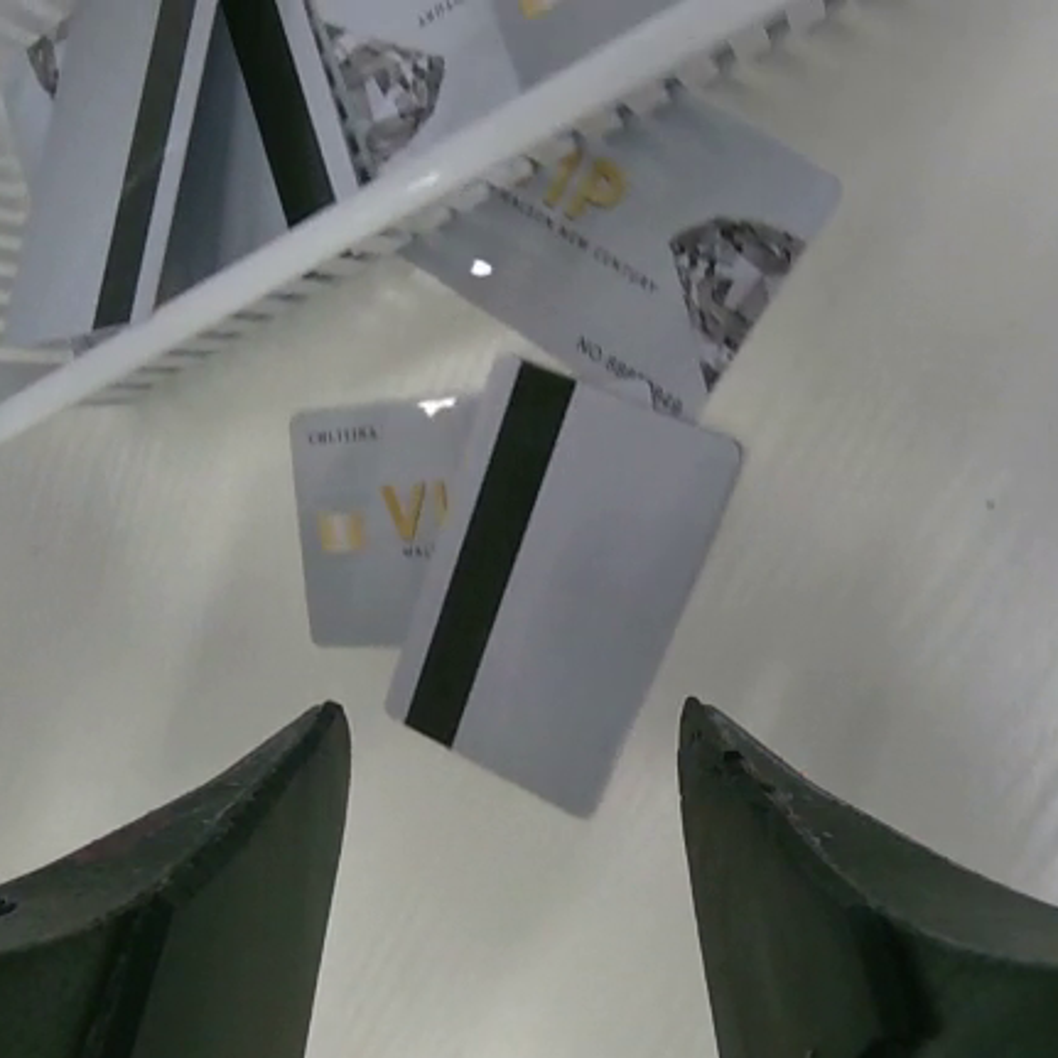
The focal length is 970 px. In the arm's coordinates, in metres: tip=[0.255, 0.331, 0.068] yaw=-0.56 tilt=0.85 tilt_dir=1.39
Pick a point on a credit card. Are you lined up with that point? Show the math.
Credit card: pixel (371, 465)
Spot straight below the gripper: (616, 673)
Error right in the image ≈ -0.056 m
Error up in the image ≈ 0.043 m
Image right, in the arm's axes = (cos(yaw), sin(yaw)) = (cos(-0.56), sin(-0.56)) = (0.847, -0.531)
Image up, in the arm's axes = (-sin(yaw), cos(yaw)) = (0.531, 0.847)
Move = error right × image right + error up × image up = -0.056 × (0.847, -0.531) + 0.043 × (0.531, 0.847) = (-0.025, 0.066) m
New position = tip + move = (0.255, 0.331) + (-0.025, 0.066) = (0.230, 0.397) m
Distance to move = √((-0.025)² + 0.066²) = 0.071 m
Lined up (within 0.02 m)? 0.071 ≥ 0.02, so no
